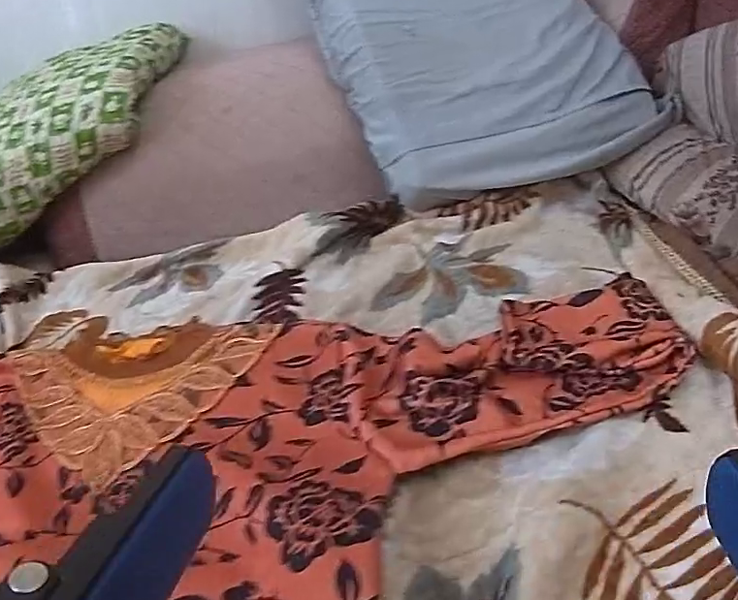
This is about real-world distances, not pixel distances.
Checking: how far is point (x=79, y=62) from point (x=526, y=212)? My estimate is 67.6 cm.
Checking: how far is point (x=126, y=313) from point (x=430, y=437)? My estimate is 41.1 cm.
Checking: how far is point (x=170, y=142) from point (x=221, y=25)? My estimate is 32.8 cm.
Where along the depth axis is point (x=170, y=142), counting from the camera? 77.1 cm or so.
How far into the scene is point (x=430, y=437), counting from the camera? It's 41.2 cm away.
